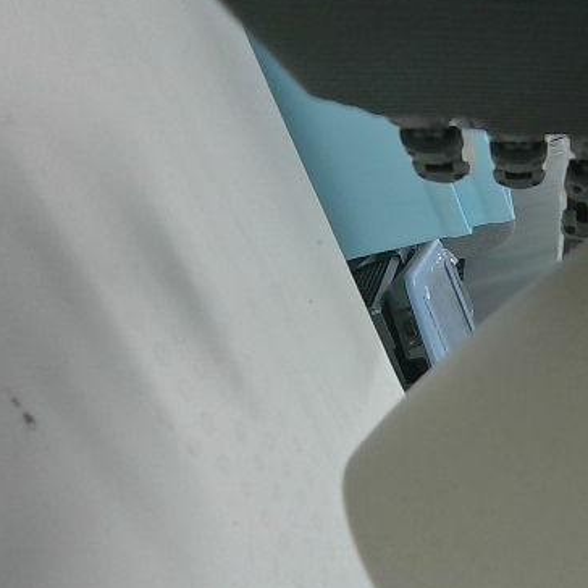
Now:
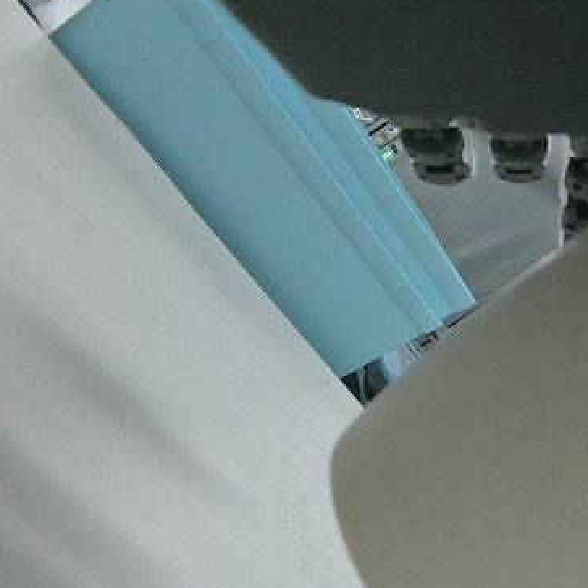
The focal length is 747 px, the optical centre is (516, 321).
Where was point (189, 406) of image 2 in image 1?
[93, 128]
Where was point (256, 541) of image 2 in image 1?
[98, 289]
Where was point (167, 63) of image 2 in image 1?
out of view
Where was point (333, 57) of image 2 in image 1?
on the gripper
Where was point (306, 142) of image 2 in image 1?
out of view
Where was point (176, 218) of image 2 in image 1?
[205, 1]
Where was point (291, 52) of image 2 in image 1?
on the gripper
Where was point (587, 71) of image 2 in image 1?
on the gripper
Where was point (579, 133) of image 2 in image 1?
on the gripper
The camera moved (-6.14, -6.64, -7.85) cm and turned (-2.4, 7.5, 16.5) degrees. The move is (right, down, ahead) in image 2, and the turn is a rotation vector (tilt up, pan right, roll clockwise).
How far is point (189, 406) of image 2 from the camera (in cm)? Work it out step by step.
Same point in image 1: (93, 128)
Lens distortion: small
Without the rotation = (93, 128) rotated by (2.4, -7.5, -16.5) degrees = (-99, 232)
Parallax in x = -99 - 189 = -288 px
Pixels from centre = -99 - 516 = -615 px
Depth = (focal length * move right - pixels from centre * move ahead) / parallax = (747 * (-6.14) - (-615) * (-7.85)) / (-288) = (-4586.58 - 4827.75) / (-288) = -9414.33 / (-288) = 32.7 cm
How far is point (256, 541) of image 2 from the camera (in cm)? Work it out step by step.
Same point in image 1: (98, 289)
Lens distortion: small
Without the rotation = (98, 289) rotated by (2.4, -7.5, -16.5) degrees = (-35, 399)
Parallax in x = -35 - 256 = -291 px
Pixels from centre = -35 - 516 = -551 px
Depth = (focal length * move right - pixels from centre * move ahead) / parallax = (747 * (-6.14) - (-551) * (-7.85)) / (-291) = (-4586.58 - 4325.35) / (-291) = -8911.93 / (-291) = 30.6 cm
